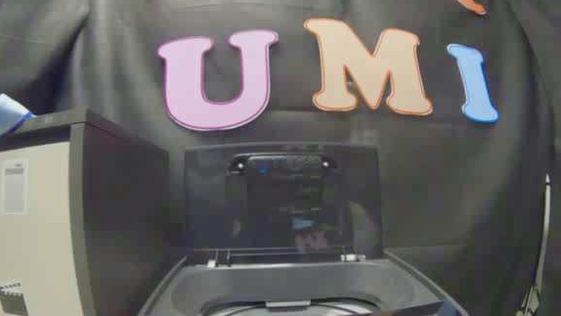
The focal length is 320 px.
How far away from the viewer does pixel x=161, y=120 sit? 31.0 inches.
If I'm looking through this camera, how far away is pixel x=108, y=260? 11.4 inches.
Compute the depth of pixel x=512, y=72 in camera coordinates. 34.1 inches.
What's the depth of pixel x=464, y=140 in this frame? 31.9 inches.
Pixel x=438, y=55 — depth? 33.2 inches.
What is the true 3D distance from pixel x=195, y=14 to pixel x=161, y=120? 15.0 inches.
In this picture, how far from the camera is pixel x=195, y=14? 32.5 inches.
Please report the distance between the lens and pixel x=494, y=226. 31.0 inches.
